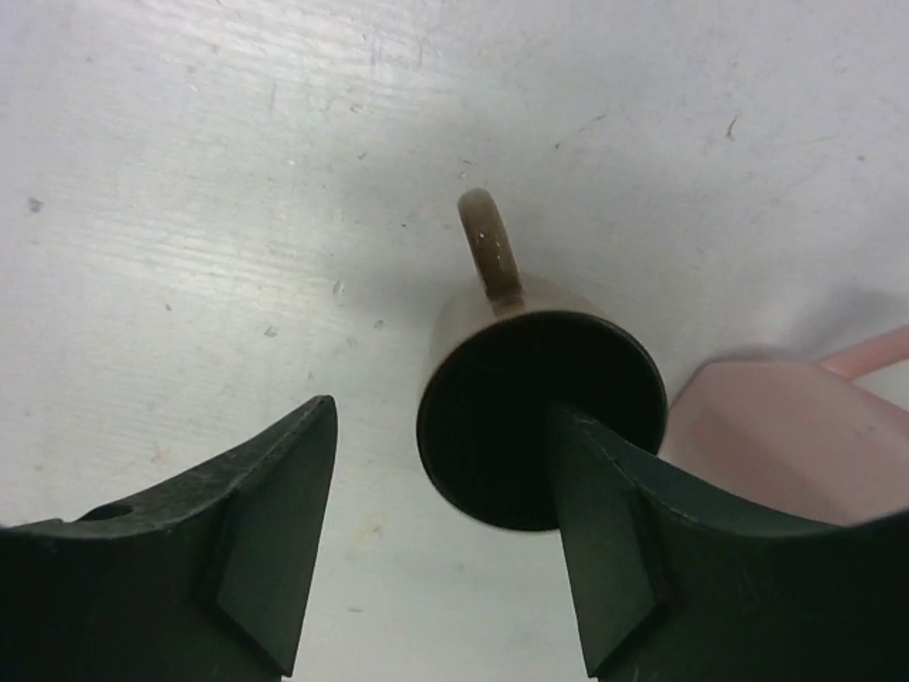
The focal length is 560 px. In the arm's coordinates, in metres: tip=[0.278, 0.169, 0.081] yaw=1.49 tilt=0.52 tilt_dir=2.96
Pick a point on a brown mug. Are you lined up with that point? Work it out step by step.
Brown mug: pixel (519, 344)
Spot straight below the gripper: (440, 409)
Offset right in the image ≈ 0.019 m
Offset up in the image ≈ 0.020 m
Image right, in the arm's axes = (cos(yaw), sin(yaw)) = (cos(1.49), sin(1.49)) = (0.081, 0.997)
Image up, in the arm's axes = (-sin(yaw), cos(yaw)) = (-0.997, 0.081)
Move = offset right × image right + offset up × image up = 0.019 × (0.081, 0.997) + 0.020 × (-0.997, 0.081) = (-0.018, 0.021) m
New position = tip + move = (0.278, 0.169) + (-0.018, 0.021) = (0.260, 0.190) m
Length of the move = √((-0.018)² + 0.021²) = 0.028 m
Lined up (within 0.02 m)? 0.028 ≥ 0.02, so no
